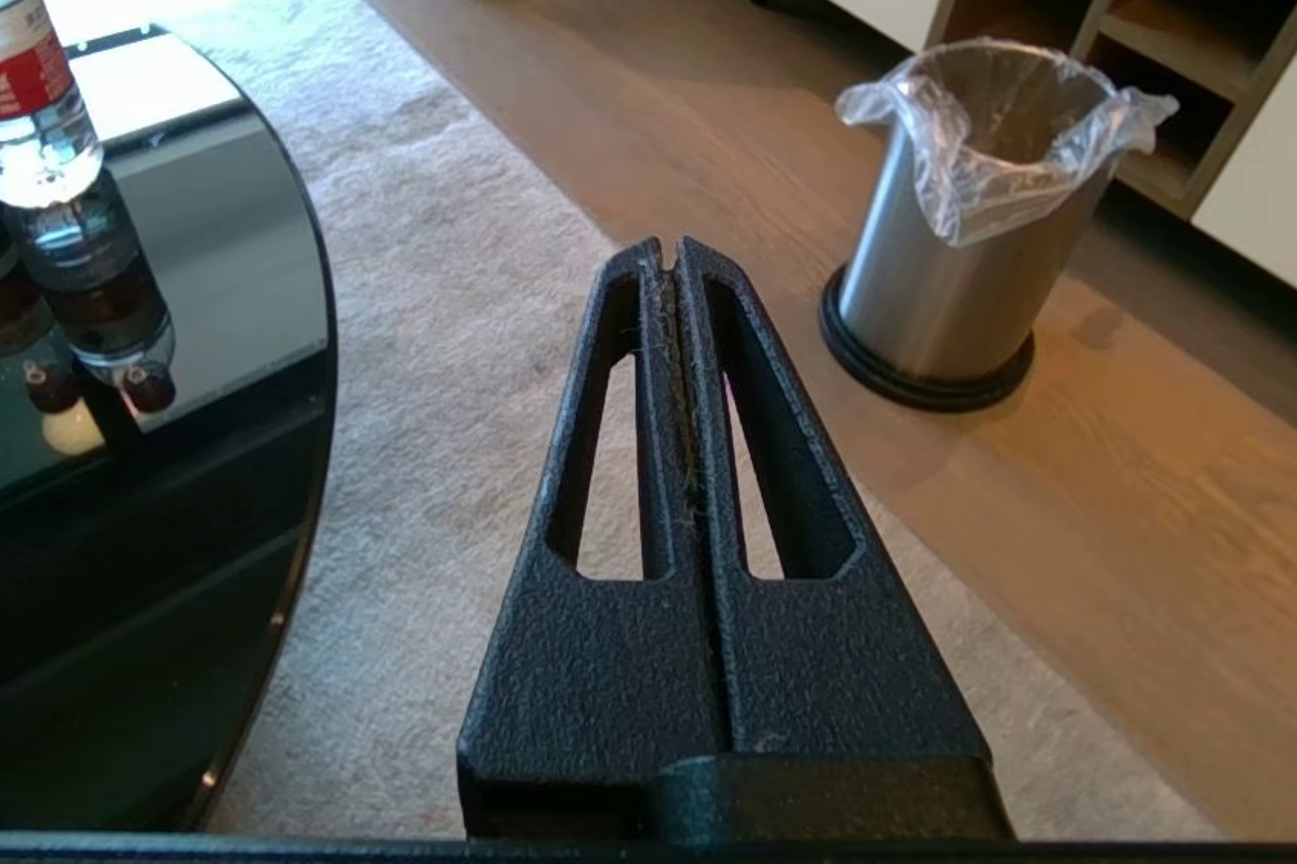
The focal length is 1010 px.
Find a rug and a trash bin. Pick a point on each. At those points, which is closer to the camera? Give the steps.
Rug: pixel (469, 253), depth: about 117.6 cm
Trash bin: pixel (1014, 126), depth: about 97.7 cm
Compare the depths: 97.7 < 117.6
Answer: trash bin
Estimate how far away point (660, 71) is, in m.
1.466
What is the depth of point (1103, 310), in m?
1.136
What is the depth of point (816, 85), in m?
1.450
